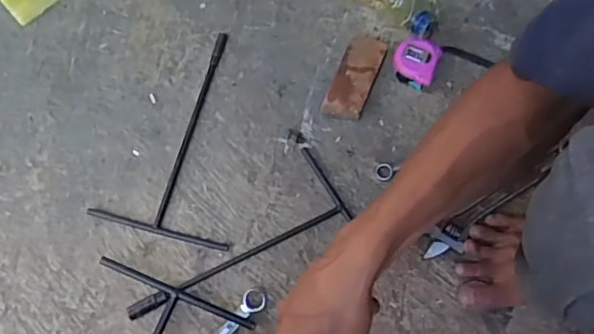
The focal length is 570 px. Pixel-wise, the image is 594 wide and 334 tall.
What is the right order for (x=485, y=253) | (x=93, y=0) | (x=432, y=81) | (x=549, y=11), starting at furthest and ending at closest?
1. (x=93, y=0)
2. (x=432, y=81)
3. (x=485, y=253)
4. (x=549, y=11)

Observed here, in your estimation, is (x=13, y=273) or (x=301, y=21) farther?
(x=301, y=21)

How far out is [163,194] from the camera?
0.714m

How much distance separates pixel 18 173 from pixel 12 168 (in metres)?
0.011

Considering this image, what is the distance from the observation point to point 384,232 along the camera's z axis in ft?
1.414

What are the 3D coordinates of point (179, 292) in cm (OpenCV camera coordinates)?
(-13.6, 14.6, 66.1)

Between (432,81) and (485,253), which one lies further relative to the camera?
(432,81)

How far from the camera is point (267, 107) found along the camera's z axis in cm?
74.8

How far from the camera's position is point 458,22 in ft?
2.552

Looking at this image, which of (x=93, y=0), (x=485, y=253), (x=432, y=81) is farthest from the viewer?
(x=93, y=0)

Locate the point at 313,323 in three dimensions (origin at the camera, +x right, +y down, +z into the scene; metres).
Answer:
(0.012, 0.119, 0.431)

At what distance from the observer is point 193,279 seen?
0.671 meters

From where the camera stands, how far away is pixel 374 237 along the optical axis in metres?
0.431

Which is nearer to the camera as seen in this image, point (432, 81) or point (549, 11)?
point (549, 11)

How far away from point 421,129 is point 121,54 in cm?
41.9

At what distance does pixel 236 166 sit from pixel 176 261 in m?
0.137

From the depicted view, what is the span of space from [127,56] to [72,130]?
125 millimetres

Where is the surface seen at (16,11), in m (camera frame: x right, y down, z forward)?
(-0.379, -0.210, 0.768)

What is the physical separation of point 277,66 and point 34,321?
435 millimetres

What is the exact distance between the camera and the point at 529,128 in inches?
17.16

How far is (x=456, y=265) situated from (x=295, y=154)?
0.237 metres

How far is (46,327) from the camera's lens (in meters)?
0.666

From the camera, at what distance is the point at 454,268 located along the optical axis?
0.669 metres
